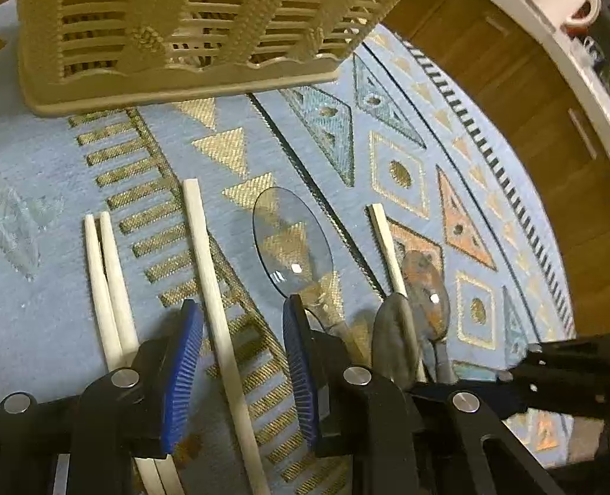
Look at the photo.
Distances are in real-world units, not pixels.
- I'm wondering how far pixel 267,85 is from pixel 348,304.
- ~12 cm.
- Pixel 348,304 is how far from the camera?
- ~16 cm.
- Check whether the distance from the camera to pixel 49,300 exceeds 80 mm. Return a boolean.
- True
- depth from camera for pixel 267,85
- ~18 cm.
